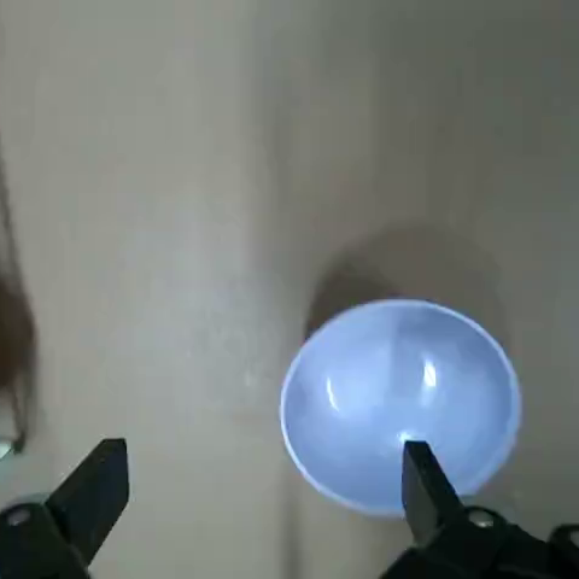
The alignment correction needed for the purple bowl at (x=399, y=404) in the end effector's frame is 7 cm right and 4 cm down.
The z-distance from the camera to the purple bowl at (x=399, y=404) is 30 cm.
